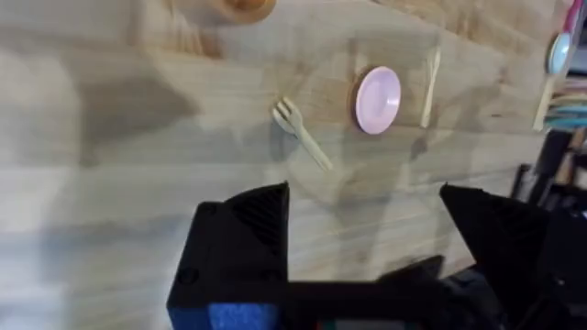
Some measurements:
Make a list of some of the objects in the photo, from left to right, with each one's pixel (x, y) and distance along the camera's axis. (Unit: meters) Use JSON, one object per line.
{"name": "wooden fork", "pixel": [289, 117], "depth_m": 0.336}
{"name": "pink plate", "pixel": [378, 99], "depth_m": 0.406}
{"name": "light blue plate", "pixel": [560, 47], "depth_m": 0.715}

